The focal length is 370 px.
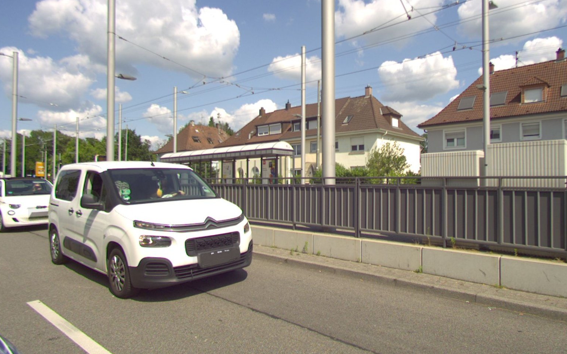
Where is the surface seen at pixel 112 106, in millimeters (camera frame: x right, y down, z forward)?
(-6037, -2411, 13401)

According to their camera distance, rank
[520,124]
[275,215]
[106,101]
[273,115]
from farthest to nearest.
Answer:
[273,115], [520,124], [106,101], [275,215]

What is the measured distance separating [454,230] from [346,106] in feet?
126

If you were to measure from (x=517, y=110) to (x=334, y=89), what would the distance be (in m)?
26.4

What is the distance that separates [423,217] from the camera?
5.16 meters

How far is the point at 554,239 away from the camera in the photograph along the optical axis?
408 centimetres

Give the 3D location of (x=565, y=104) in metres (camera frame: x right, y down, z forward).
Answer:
(19.65, -4.93, 24.60)

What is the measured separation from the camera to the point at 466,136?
28994 mm

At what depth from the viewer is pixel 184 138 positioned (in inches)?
2434

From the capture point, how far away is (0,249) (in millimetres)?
8415

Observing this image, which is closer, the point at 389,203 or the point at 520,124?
the point at 389,203

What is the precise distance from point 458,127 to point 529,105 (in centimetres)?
514

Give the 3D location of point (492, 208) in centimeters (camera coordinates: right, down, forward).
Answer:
(265, 39, 455)

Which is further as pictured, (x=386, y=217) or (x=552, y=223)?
(x=386, y=217)

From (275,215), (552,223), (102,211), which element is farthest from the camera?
(275,215)

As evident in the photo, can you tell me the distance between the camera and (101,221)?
4999 mm

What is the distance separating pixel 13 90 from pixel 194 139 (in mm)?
38235

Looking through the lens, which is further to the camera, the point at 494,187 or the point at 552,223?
the point at 494,187

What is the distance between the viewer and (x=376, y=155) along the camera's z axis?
31.1 metres

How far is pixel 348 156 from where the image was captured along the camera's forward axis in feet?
121

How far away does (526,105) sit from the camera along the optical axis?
2682 cm

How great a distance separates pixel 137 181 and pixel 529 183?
7124mm

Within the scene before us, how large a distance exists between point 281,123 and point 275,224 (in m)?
37.8
